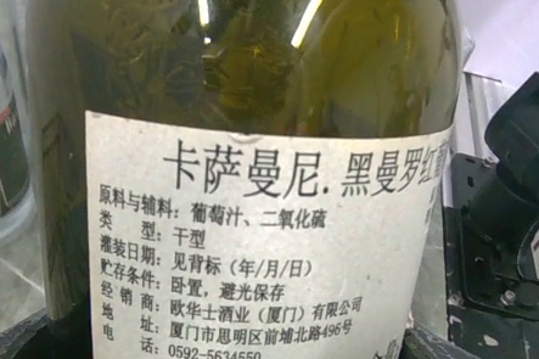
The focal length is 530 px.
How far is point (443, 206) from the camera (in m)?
0.518
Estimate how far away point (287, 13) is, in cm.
6.3
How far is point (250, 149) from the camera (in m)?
0.065
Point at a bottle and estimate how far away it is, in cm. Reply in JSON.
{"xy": [246, 72], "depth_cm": 6.4}
